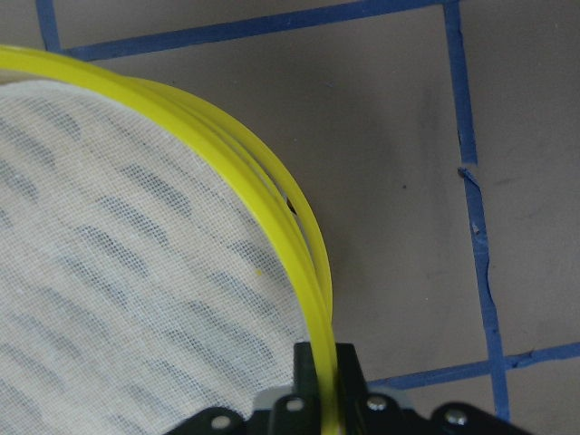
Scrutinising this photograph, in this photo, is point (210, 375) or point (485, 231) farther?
point (485, 231)

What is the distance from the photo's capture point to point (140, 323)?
0.172 metres

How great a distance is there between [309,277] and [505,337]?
21.0 cm

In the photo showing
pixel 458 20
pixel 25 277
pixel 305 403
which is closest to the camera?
pixel 305 403

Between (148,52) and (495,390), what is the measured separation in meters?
0.310

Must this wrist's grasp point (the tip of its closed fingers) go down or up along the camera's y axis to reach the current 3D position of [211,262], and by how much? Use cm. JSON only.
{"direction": "up", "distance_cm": 4.0}

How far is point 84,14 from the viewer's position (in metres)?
0.249

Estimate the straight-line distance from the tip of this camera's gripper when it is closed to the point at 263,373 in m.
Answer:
0.025

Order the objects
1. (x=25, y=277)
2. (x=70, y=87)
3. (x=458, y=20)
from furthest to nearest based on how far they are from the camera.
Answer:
(x=458, y=20), (x=25, y=277), (x=70, y=87)

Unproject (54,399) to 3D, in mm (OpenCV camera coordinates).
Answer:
(-100, 76, 176)

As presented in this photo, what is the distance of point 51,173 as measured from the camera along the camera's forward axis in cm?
16.4

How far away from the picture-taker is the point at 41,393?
17.6 cm

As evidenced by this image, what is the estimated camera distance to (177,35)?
25.2cm

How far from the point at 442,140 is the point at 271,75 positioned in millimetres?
113

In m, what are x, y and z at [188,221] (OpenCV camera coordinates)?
(-0.040, 0.002, 0.164)

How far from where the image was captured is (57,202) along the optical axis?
0.166m

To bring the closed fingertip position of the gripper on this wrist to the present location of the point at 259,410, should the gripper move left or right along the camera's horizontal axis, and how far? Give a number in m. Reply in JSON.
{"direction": "left", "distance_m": 0.021}

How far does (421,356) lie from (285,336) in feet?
0.492

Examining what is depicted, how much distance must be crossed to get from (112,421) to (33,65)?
0.462ft

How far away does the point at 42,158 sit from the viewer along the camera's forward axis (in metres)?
0.162

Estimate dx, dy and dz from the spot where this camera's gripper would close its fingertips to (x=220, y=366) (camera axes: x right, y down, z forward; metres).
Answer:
(-0.041, 0.003, 0.010)

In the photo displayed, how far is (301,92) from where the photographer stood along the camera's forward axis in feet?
0.846

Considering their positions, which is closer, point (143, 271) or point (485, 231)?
point (143, 271)

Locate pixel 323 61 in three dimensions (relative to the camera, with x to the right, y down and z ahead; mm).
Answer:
(19, -95, 256)

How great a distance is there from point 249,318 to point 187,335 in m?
0.027

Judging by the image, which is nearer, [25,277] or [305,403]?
[305,403]

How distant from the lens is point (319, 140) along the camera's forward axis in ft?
0.856
